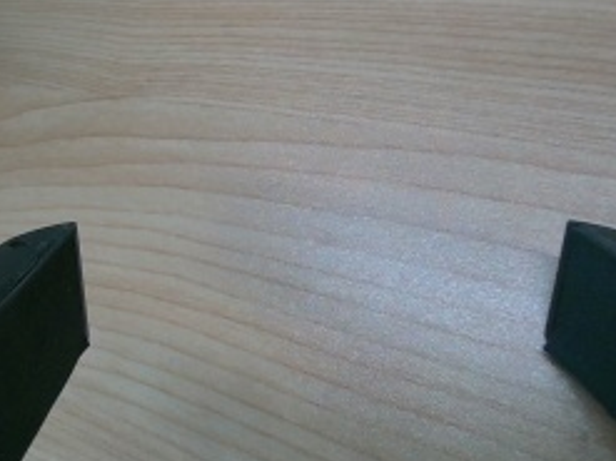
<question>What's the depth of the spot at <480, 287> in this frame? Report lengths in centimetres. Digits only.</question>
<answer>11.2</answer>
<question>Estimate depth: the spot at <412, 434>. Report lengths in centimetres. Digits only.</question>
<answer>10.8</answer>
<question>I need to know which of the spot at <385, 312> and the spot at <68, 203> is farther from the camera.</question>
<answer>spot at <68, 203></answer>
